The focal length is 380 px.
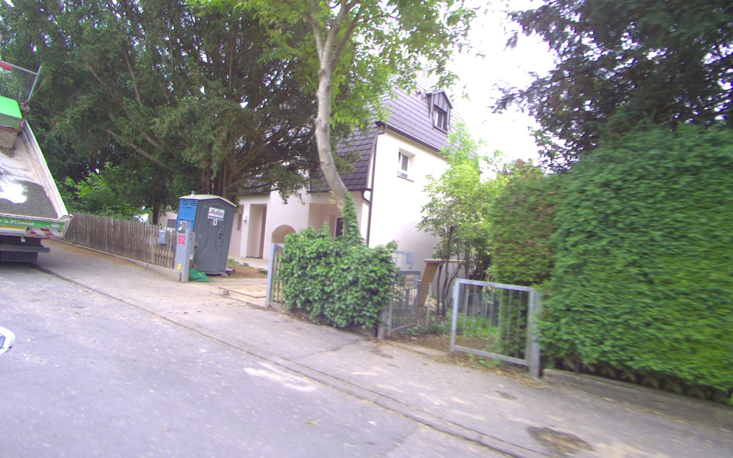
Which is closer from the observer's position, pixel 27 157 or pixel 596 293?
pixel 596 293

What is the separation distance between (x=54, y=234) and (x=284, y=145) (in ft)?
21.5

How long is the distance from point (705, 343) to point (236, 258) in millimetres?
18522

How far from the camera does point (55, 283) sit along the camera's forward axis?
701cm

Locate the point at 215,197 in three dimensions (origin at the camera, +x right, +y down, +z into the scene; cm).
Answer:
(-498, -132, 1232)

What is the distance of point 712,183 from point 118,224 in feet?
39.8

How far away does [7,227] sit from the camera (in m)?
6.94

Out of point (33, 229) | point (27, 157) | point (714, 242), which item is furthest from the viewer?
point (27, 157)

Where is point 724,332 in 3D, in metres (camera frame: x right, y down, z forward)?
(3.50, 0.88, 3.70)

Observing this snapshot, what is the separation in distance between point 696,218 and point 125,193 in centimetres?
1321

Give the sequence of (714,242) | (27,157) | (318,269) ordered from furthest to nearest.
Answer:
(27,157) > (318,269) > (714,242)

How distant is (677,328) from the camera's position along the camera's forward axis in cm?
384

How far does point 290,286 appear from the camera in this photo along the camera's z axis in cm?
674

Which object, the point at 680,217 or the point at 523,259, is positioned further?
the point at 523,259

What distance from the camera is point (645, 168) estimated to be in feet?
13.5

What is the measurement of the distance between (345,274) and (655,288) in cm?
398

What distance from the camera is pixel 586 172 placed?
474 cm

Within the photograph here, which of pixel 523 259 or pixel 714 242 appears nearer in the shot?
pixel 714 242

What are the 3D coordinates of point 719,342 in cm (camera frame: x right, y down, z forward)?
(345, 98, 370)

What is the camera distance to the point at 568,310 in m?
4.44

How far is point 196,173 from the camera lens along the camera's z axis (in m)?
11.6

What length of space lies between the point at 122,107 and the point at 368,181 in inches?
323

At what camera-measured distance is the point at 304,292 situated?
643 cm
